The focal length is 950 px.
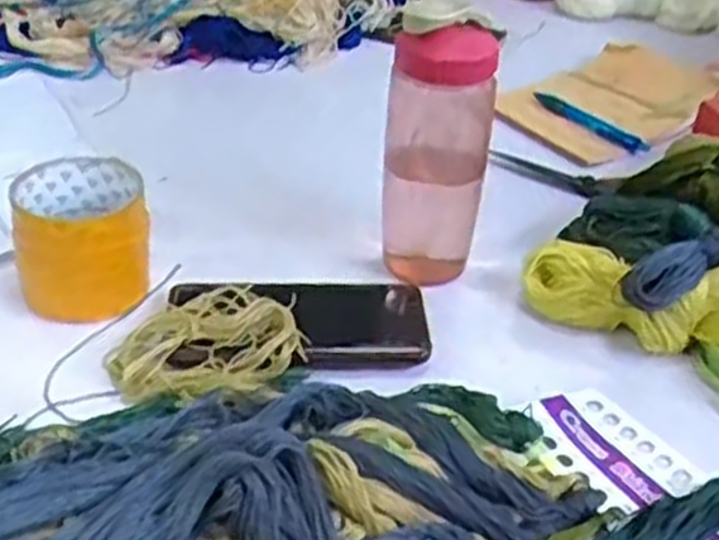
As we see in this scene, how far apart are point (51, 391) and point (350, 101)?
0.481 m

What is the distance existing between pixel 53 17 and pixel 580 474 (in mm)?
741

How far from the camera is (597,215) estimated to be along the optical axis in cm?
68.9

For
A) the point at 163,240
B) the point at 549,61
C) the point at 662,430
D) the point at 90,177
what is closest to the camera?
the point at 662,430

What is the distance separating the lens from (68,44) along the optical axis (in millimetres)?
953

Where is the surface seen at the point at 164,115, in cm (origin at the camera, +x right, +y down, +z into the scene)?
(-18.0, -14.3, 89.3)

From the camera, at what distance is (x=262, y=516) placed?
0.420 meters

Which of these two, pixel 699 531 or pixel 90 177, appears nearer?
pixel 699 531

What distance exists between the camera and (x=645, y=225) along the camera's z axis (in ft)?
2.207

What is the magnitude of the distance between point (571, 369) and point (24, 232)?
0.354 meters

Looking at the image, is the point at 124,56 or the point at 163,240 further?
the point at 124,56

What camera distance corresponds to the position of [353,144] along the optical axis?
876 mm

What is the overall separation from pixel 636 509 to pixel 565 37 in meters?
0.718

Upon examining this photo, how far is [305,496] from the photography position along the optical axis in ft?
1.421

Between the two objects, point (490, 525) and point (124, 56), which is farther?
point (124, 56)

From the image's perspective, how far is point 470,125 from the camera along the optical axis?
62.6 centimetres

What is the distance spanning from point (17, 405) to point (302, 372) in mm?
168

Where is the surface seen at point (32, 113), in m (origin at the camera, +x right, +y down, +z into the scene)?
(-0.287, -0.138, 0.849)

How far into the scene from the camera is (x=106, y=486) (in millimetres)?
452

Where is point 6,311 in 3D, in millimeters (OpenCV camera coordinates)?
(-233, 28, 640)

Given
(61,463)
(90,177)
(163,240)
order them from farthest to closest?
(163,240), (90,177), (61,463)

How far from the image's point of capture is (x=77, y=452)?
1.529ft

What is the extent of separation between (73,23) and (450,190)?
1.690 ft
